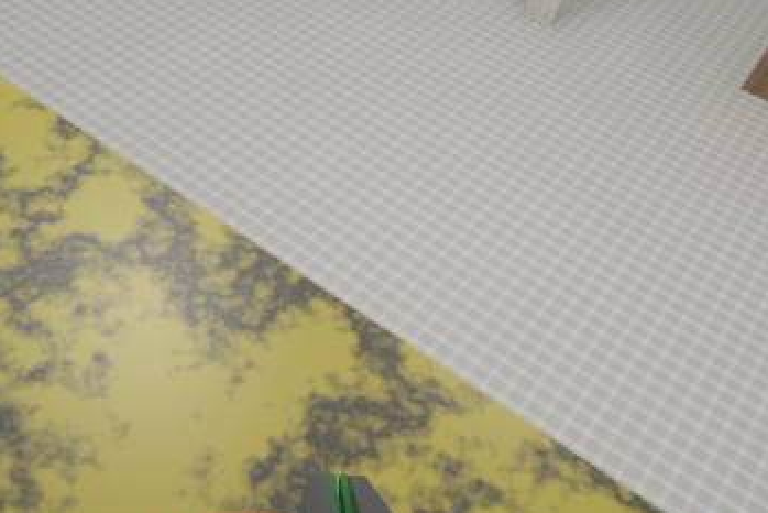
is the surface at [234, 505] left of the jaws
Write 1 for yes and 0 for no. 1
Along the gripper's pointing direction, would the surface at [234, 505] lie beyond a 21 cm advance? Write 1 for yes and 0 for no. 0
